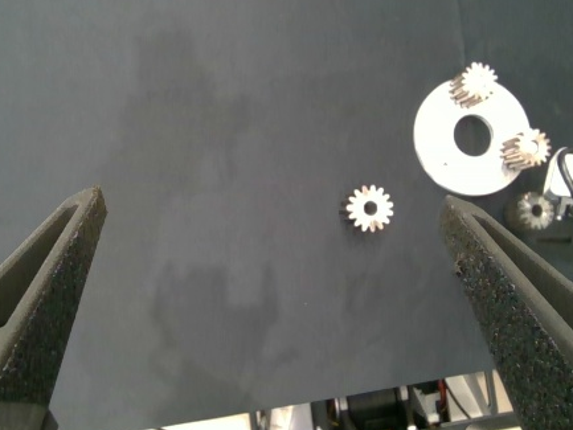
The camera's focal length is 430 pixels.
Input: Tell me how far into the scene the white round base plate at pixel (446, 154) sits, measured from the camera.
Output: 52.6 centimeters, roughly.
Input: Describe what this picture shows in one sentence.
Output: Between two dark gripper fingers, a small toothed gear lies on a dark grey surface, near a white ring-shaped disc with two more small gears on it and some hardware at the right edge.
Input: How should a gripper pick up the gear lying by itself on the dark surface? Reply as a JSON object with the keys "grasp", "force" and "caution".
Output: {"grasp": "close both fingers on opposite sides of the toothed rim", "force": "gentle but firm", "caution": "centre the gear between the fingers first so it doesn't slip or turn, and keep clear of the white disc nearby"}
Input: what is distance between the white round base plate at pixel (446, 154) and the surface at (479, 119)
Output: Around 6.3 centimeters.
Input: If you measured straight from the surface at (377, 278) to the surface at (299, 159) with a ruler, what would you get?
Output: Straight line: 16.2 centimeters.
Input: What distance separates the surface at (519, 200) from the surface at (52, 0)?
Output: I'd say 57.8 centimeters.
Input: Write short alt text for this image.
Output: Gripper above small gears and a white disc
